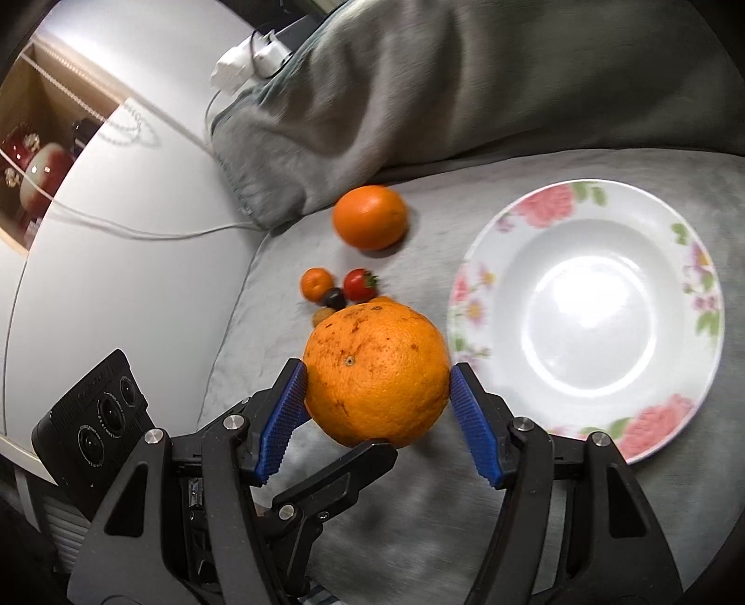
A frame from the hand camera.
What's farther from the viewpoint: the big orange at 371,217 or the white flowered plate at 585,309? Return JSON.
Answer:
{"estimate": "big orange"}
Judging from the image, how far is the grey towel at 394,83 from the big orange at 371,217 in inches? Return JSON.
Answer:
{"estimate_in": 5}
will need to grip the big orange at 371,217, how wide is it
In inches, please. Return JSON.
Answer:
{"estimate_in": 3}
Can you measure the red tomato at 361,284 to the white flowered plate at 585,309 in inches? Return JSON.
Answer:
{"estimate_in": 7}
